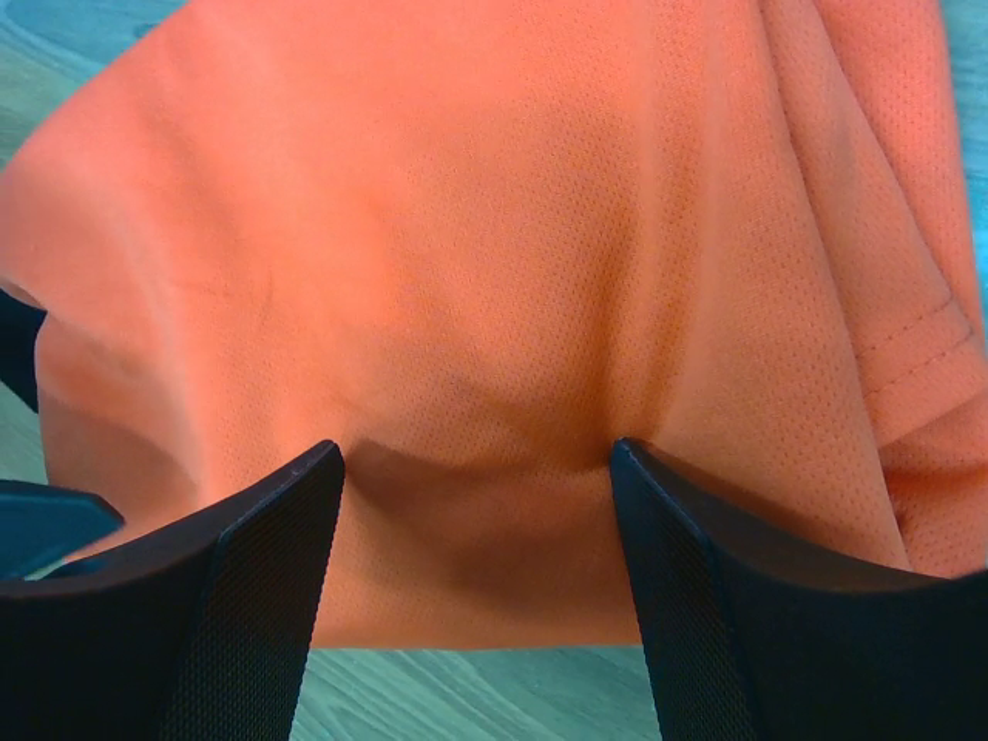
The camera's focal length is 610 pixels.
[request] hand lined up w/ the orange cloth at (474, 243) to within 2.1cm? Yes or no?
[reply] no
[request] Determine the axial distance between the fingertips and the orange cloth at (474, 243). [centimetres] Round it. Tell me briefly.
[reply] Around 3cm to go.
